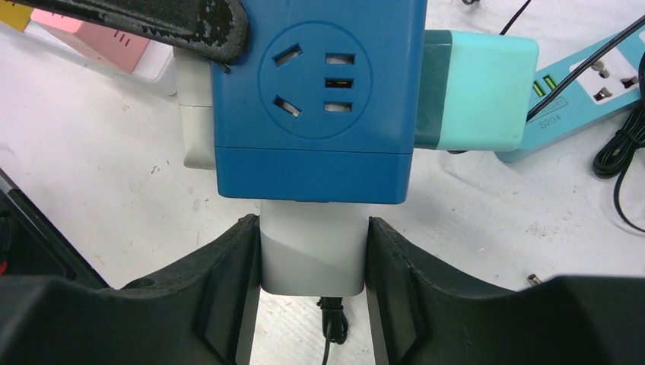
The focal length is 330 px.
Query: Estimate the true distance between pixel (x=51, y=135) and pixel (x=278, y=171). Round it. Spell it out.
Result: Thirty-nine centimetres
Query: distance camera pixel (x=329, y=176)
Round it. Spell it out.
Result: Nine centimetres
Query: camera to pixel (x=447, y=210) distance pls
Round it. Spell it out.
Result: Twenty-six centimetres
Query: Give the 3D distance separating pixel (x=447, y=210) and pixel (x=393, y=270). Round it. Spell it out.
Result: Eighteen centimetres
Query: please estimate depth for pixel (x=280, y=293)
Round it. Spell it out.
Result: Twelve centimetres
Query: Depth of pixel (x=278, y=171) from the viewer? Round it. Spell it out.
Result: Nine centimetres
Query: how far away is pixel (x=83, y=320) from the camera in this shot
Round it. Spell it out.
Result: Four centimetres
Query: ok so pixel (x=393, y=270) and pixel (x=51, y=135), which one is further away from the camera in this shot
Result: Pixel (x=51, y=135)
